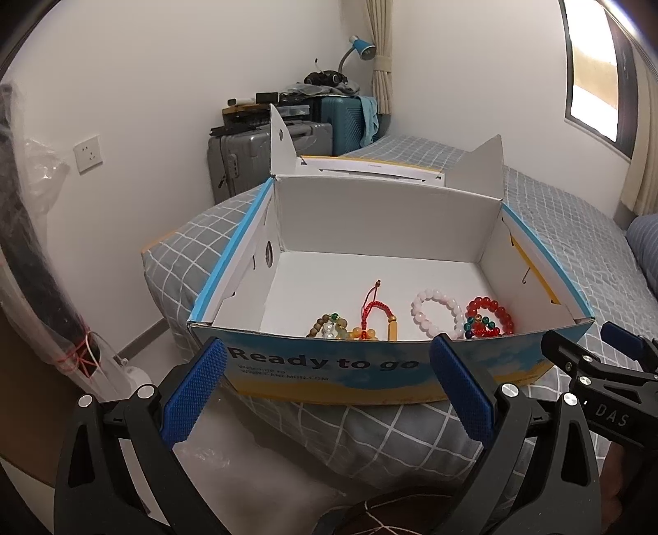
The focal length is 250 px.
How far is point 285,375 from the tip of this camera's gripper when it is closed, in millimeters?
60

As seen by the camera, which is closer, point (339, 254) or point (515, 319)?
point (515, 319)

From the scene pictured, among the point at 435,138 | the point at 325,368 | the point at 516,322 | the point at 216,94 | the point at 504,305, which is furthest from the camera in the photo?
the point at 435,138

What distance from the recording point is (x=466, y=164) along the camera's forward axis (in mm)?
412

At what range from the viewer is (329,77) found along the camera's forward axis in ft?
2.920

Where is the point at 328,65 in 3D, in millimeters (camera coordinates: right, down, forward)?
(4, -1078, 1007)

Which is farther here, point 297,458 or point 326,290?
point 297,458

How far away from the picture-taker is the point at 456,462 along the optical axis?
172mm

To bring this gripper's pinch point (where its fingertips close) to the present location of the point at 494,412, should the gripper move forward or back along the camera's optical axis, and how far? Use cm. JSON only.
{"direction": "back", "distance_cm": 7.5}

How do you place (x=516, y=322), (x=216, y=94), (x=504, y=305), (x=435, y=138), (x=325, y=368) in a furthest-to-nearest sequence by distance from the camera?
1. (x=435, y=138)
2. (x=216, y=94)
3. (x=504, y=305)
4. (x=516, y=322)
5. (x=325, y=368)

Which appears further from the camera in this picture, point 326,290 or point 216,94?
point 216,94

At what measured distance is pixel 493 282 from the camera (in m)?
0.325

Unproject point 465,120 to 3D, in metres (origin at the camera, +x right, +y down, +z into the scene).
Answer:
(0.709, -0.769, 0.990)

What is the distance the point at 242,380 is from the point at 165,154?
0.811 m

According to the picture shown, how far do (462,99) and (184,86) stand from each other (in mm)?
1243

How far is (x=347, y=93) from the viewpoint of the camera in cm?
96.6

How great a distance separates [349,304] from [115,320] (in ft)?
2.965

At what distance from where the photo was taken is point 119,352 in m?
0.709

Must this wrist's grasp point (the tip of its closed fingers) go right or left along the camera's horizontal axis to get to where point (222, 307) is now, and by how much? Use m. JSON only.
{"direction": "left", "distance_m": 0.078}

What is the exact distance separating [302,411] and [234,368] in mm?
118

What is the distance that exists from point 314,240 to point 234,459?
2.348 ft

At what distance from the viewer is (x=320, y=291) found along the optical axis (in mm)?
317

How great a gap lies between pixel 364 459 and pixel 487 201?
0.371 meters

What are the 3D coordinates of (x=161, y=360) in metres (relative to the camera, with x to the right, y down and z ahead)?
(-0.645, 0.349, 0.783)

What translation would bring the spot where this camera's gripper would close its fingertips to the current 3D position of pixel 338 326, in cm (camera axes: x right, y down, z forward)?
(1.2, 2.5, 13.5)

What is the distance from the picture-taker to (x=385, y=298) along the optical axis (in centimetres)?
30.9

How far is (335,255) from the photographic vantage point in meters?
0.373
